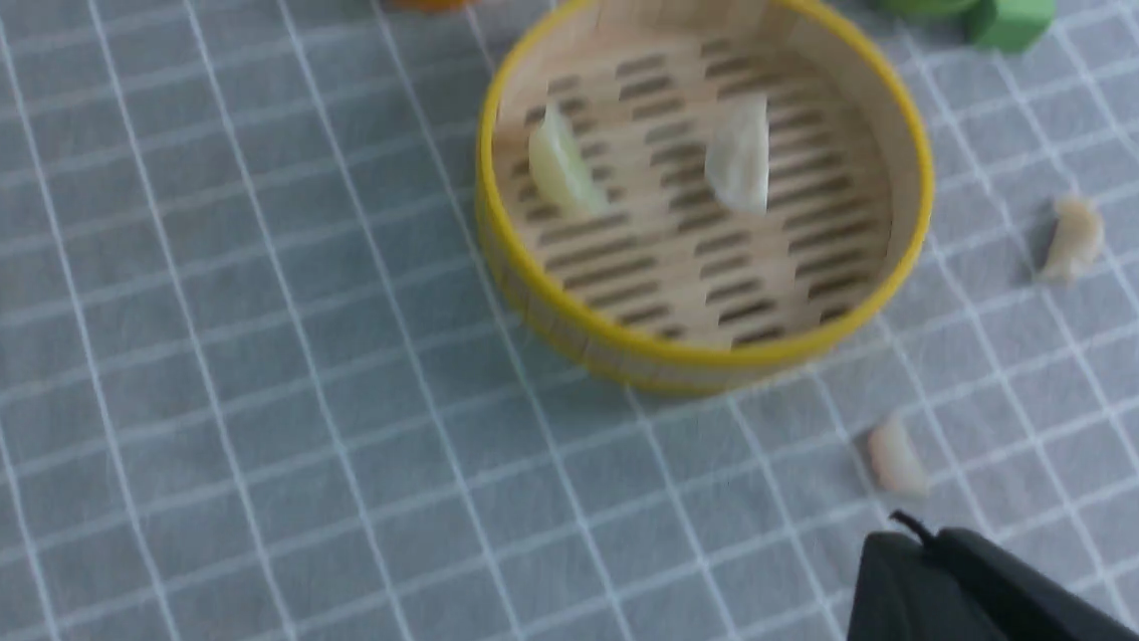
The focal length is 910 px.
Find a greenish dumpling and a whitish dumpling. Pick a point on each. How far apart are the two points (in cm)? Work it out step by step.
Greenish dumpling: at (562, 171), depth ≈ 44.2 cm
Whitish dumpling: at (738, 155), depth ≈ 45.3 cm
Offset in the image plane ≈ 8.8 cm
Depth offset = 45.3 - 44.2 = 1.1 cm
Distance = √(offset in the image plane² + depth offset²) = √(8.8² + 1.1²) = 8.9 cm
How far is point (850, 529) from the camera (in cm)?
46.5
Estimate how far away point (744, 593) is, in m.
0.45
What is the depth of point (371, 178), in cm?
48.8
